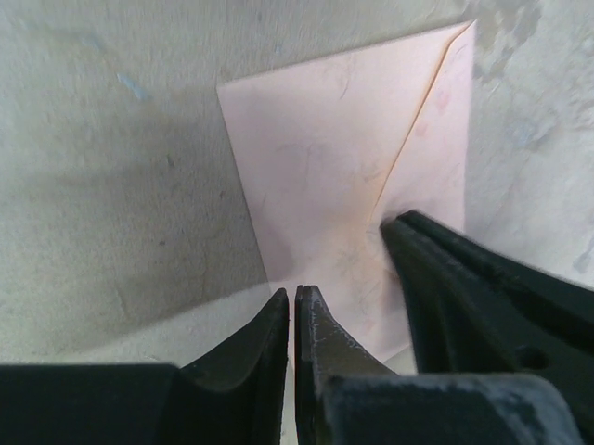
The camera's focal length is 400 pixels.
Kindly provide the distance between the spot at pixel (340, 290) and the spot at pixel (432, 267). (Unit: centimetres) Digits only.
4.5
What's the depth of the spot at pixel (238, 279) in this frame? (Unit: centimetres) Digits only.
15.2
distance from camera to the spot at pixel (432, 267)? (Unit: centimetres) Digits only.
15.0
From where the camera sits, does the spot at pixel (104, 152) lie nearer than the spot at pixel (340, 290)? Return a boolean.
true
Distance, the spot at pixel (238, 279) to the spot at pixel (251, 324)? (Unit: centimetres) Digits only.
5.0
